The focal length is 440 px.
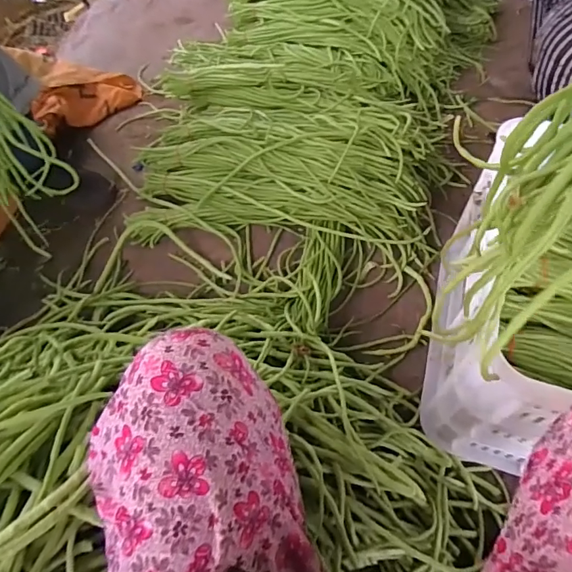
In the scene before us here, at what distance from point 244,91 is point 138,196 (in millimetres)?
360

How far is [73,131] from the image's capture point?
1097 mm

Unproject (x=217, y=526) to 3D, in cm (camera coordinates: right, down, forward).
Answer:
(-4.9, 17.0, 34.7)

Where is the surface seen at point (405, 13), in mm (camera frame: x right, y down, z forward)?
(315, -715, 1059)

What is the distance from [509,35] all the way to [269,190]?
0.96m

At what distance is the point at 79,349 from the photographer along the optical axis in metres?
0.70

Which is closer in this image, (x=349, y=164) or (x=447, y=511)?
(x=447, y=511)

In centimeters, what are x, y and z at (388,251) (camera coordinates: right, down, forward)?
(20.8, -7.4, 88.4)

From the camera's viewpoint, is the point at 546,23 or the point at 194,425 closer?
the point at 194,425

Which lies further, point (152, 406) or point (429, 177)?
point (429, 177)

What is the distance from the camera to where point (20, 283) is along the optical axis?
38.00 inches

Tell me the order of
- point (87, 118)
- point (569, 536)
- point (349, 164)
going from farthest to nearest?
point (87, 118), point (349, 164), point (569, 536)

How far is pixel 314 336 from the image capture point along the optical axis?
2.368 feet

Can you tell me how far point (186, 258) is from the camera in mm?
912

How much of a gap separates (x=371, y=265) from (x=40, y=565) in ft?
2.18

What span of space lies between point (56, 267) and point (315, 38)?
84.9 centimetres

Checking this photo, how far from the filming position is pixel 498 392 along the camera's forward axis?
0.51 meters

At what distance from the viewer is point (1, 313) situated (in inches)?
37.09

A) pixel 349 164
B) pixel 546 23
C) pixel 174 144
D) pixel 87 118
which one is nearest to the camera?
pixel 546 23

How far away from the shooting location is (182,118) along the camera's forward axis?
3.581 ft

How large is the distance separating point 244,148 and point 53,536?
2.292 ft

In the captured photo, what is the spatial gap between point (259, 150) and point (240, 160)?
0.213 ft

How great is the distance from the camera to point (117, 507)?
1.183 feet
